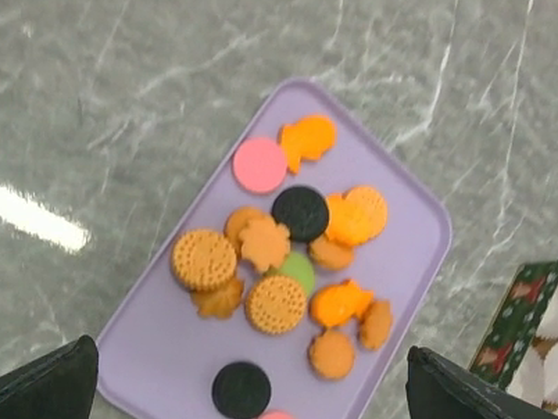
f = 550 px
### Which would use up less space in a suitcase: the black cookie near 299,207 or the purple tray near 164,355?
The black cookie.

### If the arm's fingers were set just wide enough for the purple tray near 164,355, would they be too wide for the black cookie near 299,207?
Yes.

